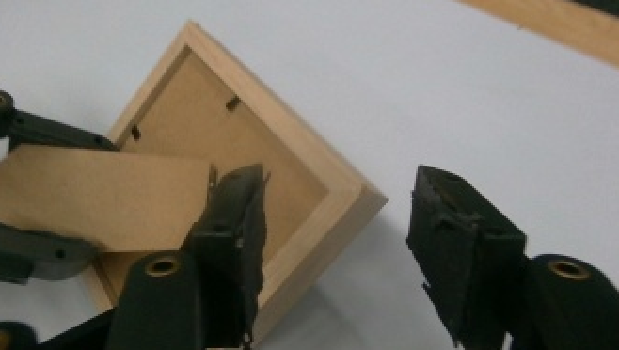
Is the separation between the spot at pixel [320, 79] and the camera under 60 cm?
yep
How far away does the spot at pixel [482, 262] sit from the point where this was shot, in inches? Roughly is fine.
~3 in
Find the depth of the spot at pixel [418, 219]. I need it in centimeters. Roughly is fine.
~9 cm
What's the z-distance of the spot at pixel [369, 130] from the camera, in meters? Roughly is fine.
~0.26 m
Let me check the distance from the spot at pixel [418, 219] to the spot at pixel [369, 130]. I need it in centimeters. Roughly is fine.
~17 cm
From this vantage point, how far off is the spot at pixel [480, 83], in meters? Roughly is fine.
~0.28 m
